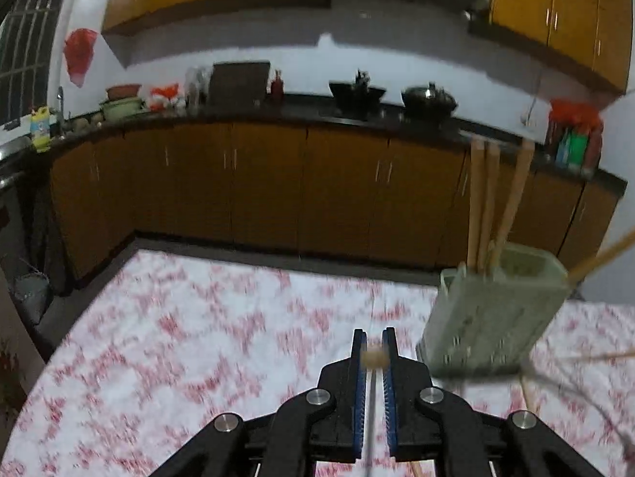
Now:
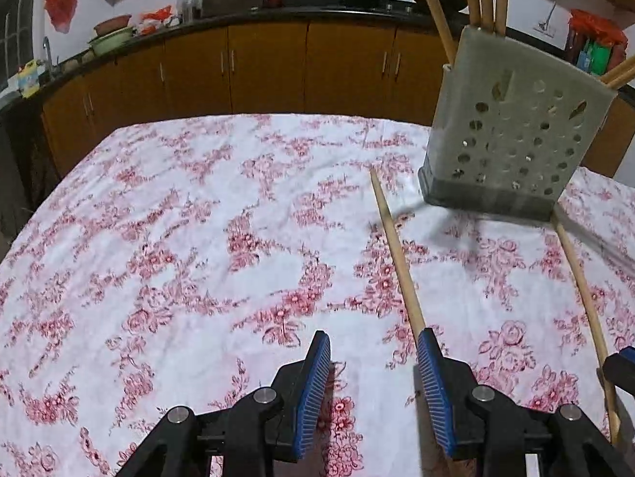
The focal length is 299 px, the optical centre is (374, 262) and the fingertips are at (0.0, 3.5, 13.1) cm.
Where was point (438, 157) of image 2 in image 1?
[434, 352]
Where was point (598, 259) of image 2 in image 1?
[554, 398]
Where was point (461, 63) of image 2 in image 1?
[454, 292]
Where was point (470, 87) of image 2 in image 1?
[459, 309]
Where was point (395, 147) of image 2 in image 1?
[397, 320]
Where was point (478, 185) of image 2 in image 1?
[462, 366]
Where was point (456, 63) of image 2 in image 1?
[450, 290]
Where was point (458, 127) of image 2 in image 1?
[449, 334]
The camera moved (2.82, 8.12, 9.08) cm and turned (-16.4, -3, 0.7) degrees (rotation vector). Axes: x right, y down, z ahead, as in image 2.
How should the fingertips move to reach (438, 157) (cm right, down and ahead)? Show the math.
Same point in image 1: (434, 352)
Lens distortion: too large to triangulate
Estimated depth ~ 21.2 cm
Right of the camera ~ 4.9 cm
Down from the camera ~ -7.9 cm
Offset = (right, down, depth) - fingertips = (4.9, -7.9, 21.2) - (0.0, 3.5, 13.1) = (4.9, -11.4, 8.1) cm
Is that point where the fingertips would close? no
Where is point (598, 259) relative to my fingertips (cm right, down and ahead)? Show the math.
Same point in image 1: (554, 398)
Lens distortion: too large to triangulate
Estimated depth ~ 22.4 cm
Right of the camera ~ 21.2 cm
Down from the camera ~ -0.3 cm
Offset = (right, down, depth) - fingertips = (21.2, -0.3, 22.4) - (0.0, 3.5, 13.1) = (21.2, -3.8, 9.3) cm
Is that point where the fingertips would close? no
